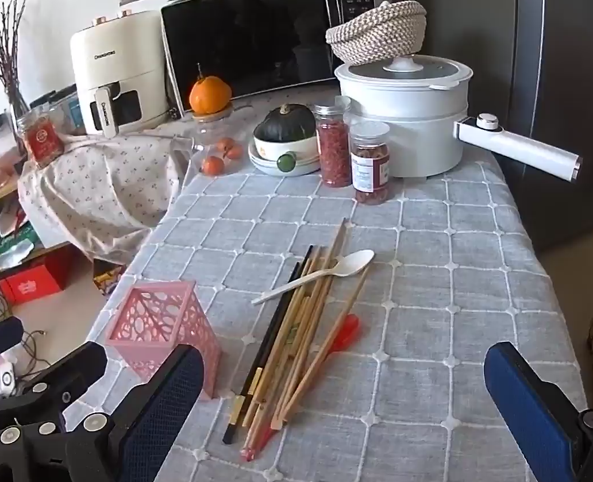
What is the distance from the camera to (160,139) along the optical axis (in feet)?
2.426

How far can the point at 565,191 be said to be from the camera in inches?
25.42

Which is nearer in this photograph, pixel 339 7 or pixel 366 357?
pixel 366 357

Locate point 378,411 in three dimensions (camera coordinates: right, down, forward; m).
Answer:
(0.071, 0.155, 0.288)

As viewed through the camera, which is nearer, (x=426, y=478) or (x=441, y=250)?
(x=426, y=478)

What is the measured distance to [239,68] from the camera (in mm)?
681

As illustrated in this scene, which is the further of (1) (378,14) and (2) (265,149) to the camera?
(2) (265,149)

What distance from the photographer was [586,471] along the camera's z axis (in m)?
0.040

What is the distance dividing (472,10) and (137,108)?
0.768 metres

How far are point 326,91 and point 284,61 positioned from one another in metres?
0.123

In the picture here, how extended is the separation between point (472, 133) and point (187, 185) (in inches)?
21.10

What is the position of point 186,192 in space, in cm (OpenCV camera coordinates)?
(-21.6, -9.4, 66.4)

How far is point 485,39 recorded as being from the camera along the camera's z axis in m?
0.559

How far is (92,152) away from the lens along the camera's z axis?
73.0cm

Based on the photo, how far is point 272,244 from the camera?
50.4 cm

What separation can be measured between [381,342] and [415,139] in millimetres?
324

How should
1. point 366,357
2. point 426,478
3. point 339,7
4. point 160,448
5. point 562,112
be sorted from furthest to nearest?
point 339,7, point 562,112, point 366,357, point 426,478, point 160,448

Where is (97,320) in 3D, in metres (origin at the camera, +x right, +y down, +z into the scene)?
(-0.289, 0.110, 0.444)

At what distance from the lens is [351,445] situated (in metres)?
0.266

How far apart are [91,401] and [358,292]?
34.4 cm

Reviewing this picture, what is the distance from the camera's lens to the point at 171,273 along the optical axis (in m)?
0.490

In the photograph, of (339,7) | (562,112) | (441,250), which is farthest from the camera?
(339,7)

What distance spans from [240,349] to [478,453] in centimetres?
26.1
